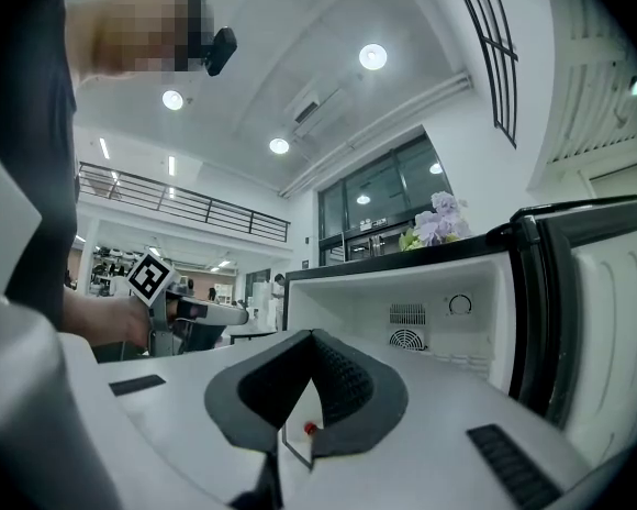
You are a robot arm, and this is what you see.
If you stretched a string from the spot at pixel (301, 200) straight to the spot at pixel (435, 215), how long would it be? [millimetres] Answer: 5528 millimetres.
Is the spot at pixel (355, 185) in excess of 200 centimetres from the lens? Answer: Yes.
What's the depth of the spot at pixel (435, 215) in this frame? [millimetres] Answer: 242 millimetres.
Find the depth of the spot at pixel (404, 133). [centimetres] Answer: 294.9 centimetres.
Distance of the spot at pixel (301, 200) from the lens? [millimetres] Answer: 5419 millimetres.
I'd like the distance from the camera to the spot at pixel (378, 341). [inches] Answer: 16.0 inches.
